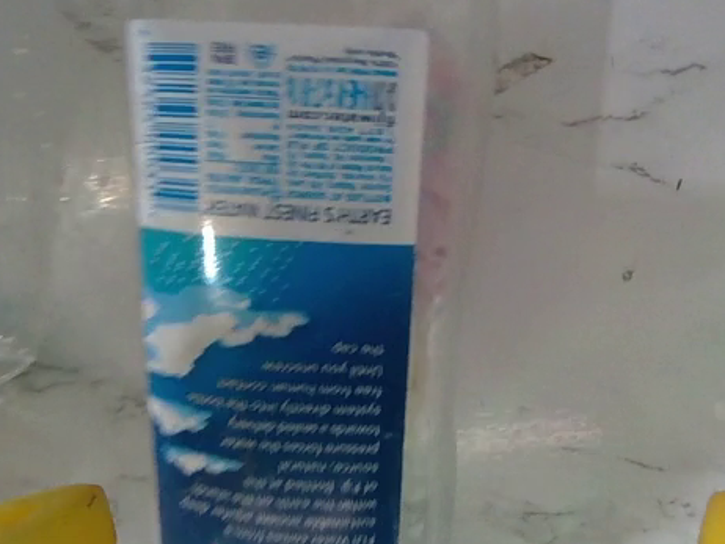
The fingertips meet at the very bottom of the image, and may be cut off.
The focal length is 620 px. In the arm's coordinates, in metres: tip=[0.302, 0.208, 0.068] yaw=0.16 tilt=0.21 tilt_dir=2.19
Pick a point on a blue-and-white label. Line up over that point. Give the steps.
Blue-and-white label: at (281, 130)
Going straight down, the gripper lands at: (409, 514)
Error right in the image ≈ -0.017 m
Error up in the image ≈ 0.057 m
Image right, in the arm's axes = (cos(yaw), sin(yaw)) = (cos(0.16), sin(0.16)) = (0.987, 0.159)
Image up, in the arm's axes = (-sin(yaw), cos(yaw)) = (-0.159, 0.987)
Move = error right × image right + error up × image up = -0.017 × (0.987, 0.159) + 0.057 × (-0.159, 0.987) = (-0.026, 0.054) m
New position = tip + move = (0.302, 0.208) + (-0.026, 0.054) = (0.276, 0.262) m
Distance to move = √((-0.026)² + 0.054²) = 0.060 m
Lined up before moving (within 0.02 m)? 0.060 ≥ 0.02, so no
